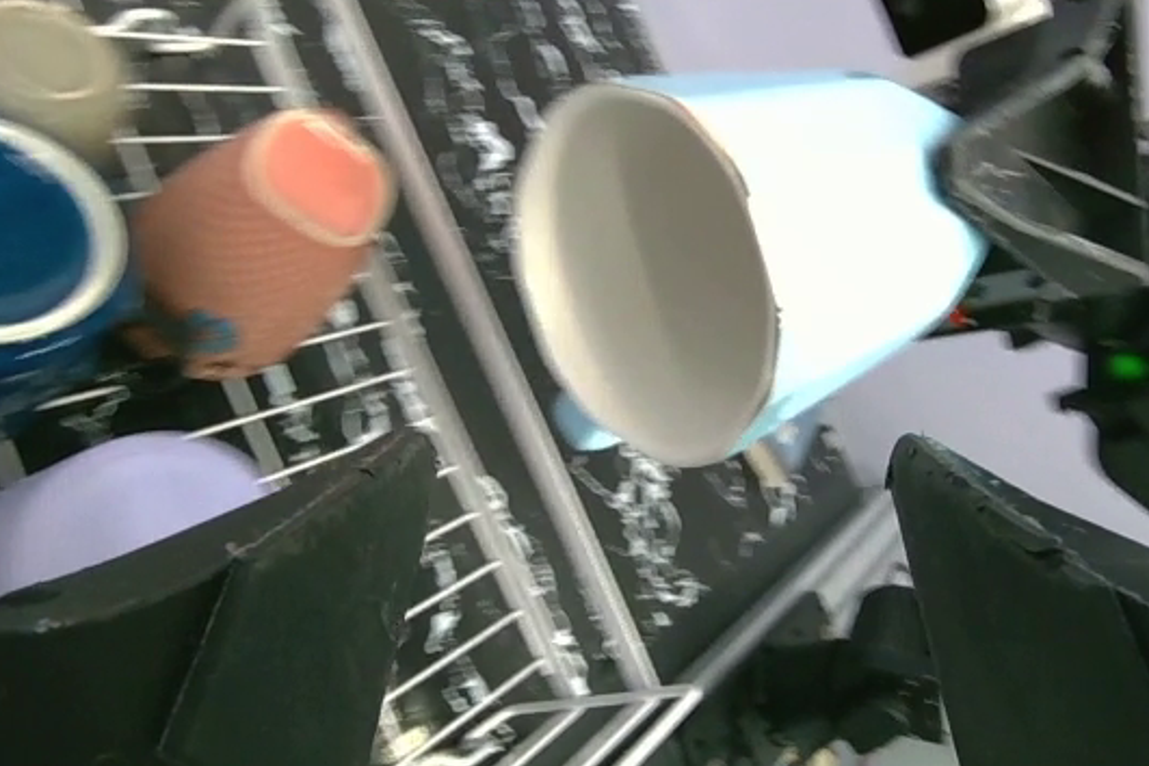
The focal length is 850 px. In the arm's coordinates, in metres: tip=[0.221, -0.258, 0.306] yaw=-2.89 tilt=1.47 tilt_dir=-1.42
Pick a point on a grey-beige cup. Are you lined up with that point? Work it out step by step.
Grey-beige cup: at (44, 59)
Going straight down, the gripper lands at: (113, 664)
Error right in the image ≈ -0.110 m
Error up in the image ≈ 0.171 m
Image right, in the arm's axes = (cos(yaw), sin(yaw)) = (cos(-2.89), sin(-2.89)) = (-0.969, -0.249)
Image up, in the arm's axes = (-sin(yaw), cos(yaw)) = (0.249, -0.969)
Move = error right × image right + error up × image up = -0.110 × (-0.969, -0.249) + 0.171 × (0.249, -0.969) = (0.149, -0.138) m
Goal = tip + move = (0.221, -0.258) + (0.149, -0.138) = (0.370, -0.396) m
Distance to move = √(0.149² + (-0.138)²) = 0.203 m
Lined up (within 0.02 m)? 0.203 ≥ 0.02, so no
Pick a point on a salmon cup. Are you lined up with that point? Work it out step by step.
Salmon cup: at (265, 234)
Going straight down, the gripper lands at: (113, 664)
Error right in the image ≈ -0.033 m, after correcting for the viewing angle (in raw pixels, the point is right of the landing spot)
Error up in the image ≈ 0.117 m
Image right, in the arm's axes = (cos(yaw), sin(yaw)) = (cos(-2.89), sin(-2.89)) = (-0.969, -0.249)
Image up, in the arm's axes = (-sin(yaw), cos(yaw)) = (0.249, -0.969)
Move = error right × image right + error up × image up = -0.033 × (-0.969, -0.249) + 0.117 × (0.249, -0.969) = (0.061, -0.105) m
Goal = tip + move = (0.221, -0.258) + (0.061, -0.105) = (0.282, -0.363) m
Distance to move = √(0.061² + (-0.105)²) = 0.121 m
Lined up (within 0.02 m)? 0.121 ≥ 0.02, so no
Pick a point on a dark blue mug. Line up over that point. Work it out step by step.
Dark blue mug: at (35, 256)
Going straight down, the gripper lands at: (113, 664)
Error right in the image ≈ -0.087 m
Error up in the image ≈ 0.082 m
Image right, in the arm's axes = (cos(yaw), sin(yaw)) = (cos(-2.89), sin(-2.89)) = (-0.969, -0.249)
Image up, in the arm's axes = (-sin(yaw), cos(yaw)) = (0.249, -0.969)
Move = error right × image right + error up × image up = -0.087 × (-0.969, -0.249) + 0.082 × (0.249, -0.969) = (0.105, -0.058) m
Goal = tip + move = (0.221, -0.258) + (0.105, -0.058) = (0.326, -0.316) m
Distance to move = √(0.105² + (-0.058)²) = 0.120 m
Lined up to begin with (within 0.02 m)? 0.120 ≥ 0.02, so no
